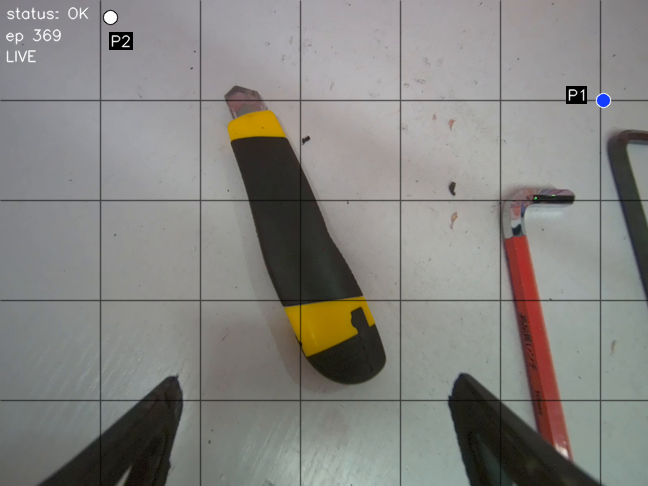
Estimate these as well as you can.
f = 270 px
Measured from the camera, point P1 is 0.218m away.
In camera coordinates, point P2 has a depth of 0.157m.
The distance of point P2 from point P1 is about 0.353m.
